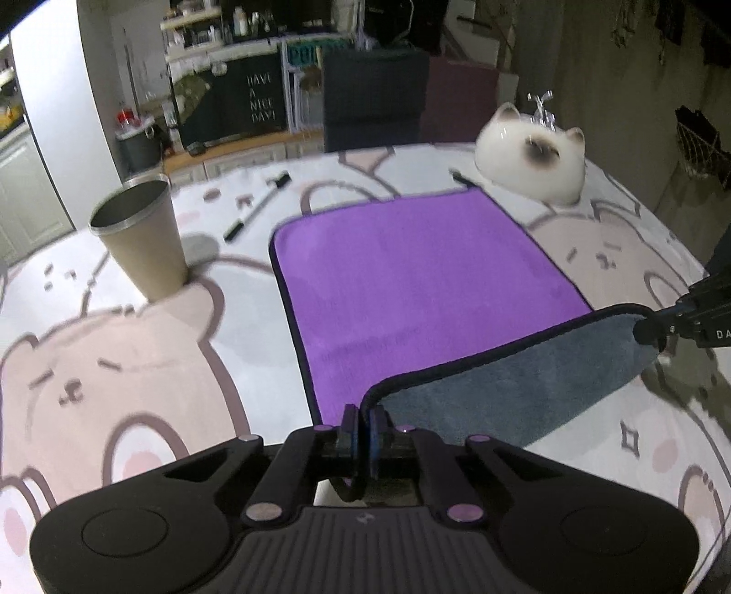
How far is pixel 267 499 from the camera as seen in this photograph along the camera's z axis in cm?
6.5

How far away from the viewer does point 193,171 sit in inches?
64.02

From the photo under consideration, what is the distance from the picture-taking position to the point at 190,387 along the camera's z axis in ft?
0.80

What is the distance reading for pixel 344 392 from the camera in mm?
244

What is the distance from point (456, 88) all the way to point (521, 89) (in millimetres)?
1311

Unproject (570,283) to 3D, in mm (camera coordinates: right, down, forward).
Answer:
(228, -55, 326)

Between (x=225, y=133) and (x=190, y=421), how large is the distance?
6.400 ft

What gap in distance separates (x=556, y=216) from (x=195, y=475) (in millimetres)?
505

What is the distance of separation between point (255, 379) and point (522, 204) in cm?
40.9

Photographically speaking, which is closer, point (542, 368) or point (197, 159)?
point (542, 368)

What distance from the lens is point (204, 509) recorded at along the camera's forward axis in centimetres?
5.7

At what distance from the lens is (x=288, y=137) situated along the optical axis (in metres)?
1.71

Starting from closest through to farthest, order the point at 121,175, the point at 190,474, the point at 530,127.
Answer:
the point at 190,474 < the point at 530,127 < the point at 121,175

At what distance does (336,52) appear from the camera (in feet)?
2.48

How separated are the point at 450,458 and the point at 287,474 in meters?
0.04

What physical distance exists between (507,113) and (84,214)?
2.23 m

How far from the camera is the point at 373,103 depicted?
94.0 cm

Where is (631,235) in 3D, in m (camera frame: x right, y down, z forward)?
(0.428, -0.157, 0.408)

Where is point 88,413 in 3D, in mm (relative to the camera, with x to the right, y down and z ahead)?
(-242, 70, 221)

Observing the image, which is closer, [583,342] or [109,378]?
[583,342]

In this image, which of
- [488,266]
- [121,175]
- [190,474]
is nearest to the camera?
[190,474]

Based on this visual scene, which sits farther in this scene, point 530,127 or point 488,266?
point 530,127

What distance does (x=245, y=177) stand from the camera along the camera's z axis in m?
0.43
